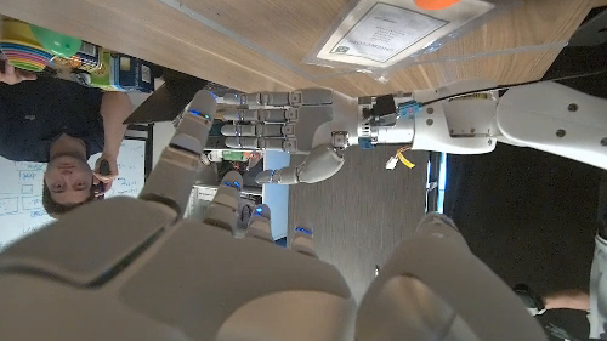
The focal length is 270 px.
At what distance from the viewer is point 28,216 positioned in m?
1.502

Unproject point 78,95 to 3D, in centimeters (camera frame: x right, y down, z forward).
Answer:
(-88.6, -27.4, 110.9)

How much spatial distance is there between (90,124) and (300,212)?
1064mm

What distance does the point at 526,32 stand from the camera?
373 millimetres

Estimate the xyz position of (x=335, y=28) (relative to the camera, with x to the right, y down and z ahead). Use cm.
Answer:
(4.8, -19.3, 39.5)

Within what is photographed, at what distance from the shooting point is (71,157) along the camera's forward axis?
1.115 m

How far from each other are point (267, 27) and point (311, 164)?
0.207 m

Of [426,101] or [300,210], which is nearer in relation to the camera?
[426,101]

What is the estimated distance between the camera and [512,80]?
0.571 metres

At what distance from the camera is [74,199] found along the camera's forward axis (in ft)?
3.652

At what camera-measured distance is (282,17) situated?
14.93 inches

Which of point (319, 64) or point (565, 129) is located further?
point (319, 64)

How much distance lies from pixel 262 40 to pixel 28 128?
110.5cm

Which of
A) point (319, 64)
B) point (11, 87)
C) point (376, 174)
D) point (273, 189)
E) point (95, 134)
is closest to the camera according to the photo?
point (319, 64)

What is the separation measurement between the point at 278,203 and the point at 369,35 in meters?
1.491

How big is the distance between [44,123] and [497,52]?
4.712 feet

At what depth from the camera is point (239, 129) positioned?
40.2 centimetres

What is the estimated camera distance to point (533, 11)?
32.4 cm

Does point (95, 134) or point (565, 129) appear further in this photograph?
point (95, 134)

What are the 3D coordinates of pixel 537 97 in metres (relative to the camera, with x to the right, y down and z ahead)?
(0.252, -0.072, 0.279)

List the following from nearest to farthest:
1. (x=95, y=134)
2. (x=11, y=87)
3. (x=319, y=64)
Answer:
(x=319, y=64) → (x=11, y=87) → (x=95, y=134)

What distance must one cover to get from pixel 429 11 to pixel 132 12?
0.401 metres

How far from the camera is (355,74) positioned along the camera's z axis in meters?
0.596
